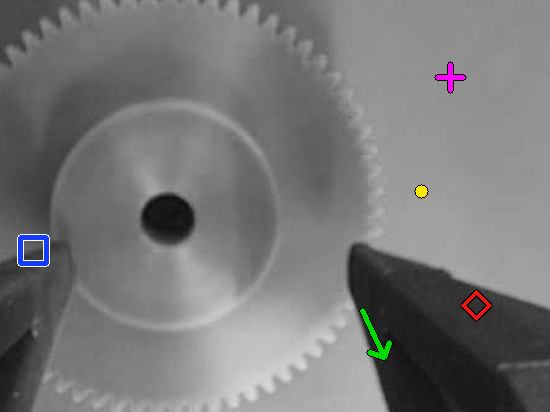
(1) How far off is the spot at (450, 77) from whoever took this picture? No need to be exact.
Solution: 190 mm
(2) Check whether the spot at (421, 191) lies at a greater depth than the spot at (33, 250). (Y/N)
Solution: Y
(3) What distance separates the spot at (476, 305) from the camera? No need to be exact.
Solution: 119 mm
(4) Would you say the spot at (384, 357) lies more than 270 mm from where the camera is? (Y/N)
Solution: N
